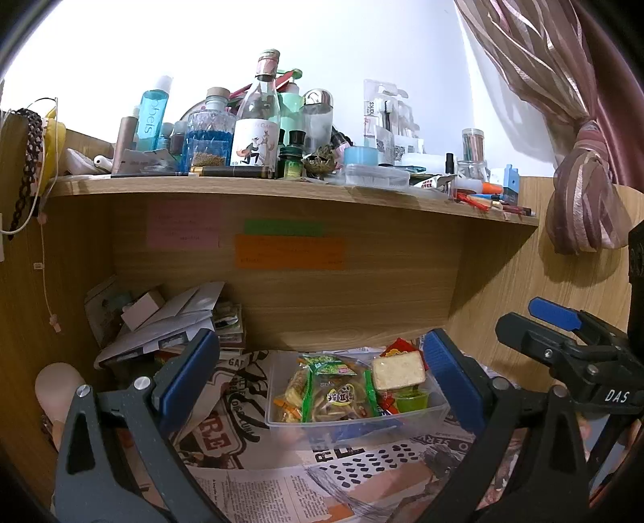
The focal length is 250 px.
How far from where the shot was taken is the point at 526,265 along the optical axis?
0.363 metres

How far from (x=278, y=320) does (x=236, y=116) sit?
1.232ft

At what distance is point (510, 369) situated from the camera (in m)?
0.369

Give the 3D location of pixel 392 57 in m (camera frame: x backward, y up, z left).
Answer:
(-0.414, 0.471, -0.166)

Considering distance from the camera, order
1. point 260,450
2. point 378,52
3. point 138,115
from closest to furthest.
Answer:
point 138,115, point 260,450, point 378,52

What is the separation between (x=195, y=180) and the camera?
0.630 ft

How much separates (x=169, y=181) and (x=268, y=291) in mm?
308

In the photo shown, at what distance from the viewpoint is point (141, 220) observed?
14.27 inches

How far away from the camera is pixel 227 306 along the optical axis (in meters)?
0.402

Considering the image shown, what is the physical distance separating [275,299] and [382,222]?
26.0cm

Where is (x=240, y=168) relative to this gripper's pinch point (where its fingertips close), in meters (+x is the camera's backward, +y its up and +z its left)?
(-0.081, 0.120, 0.075)

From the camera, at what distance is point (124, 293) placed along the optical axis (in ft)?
1.209

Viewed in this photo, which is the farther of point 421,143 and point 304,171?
point 421,143

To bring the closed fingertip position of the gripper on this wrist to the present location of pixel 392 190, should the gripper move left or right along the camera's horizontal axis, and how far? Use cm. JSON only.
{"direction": "right", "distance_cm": 6.8}

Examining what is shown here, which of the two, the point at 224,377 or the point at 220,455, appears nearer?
the point at 220,455

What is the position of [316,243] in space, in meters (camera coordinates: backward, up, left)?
(-0.462, 0.031, 0.008)

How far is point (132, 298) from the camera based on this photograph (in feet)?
1.236

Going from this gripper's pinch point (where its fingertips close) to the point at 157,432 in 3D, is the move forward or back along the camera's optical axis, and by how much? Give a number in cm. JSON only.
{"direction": "back", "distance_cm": 9.0}

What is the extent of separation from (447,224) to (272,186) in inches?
18.30

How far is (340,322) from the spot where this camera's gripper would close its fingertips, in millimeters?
401

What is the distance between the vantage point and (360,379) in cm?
31.4

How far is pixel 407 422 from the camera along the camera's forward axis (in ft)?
0.904

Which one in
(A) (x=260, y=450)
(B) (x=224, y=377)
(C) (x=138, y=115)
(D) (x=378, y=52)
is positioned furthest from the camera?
(D) (x=378, y=52)

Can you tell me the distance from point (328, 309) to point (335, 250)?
12.3 centimetres

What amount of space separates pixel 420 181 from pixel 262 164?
17.8 cm

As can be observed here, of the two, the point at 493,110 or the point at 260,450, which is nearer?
the point at 260,450

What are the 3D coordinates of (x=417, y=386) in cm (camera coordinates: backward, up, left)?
(-30.9, -18.6, -14.2)
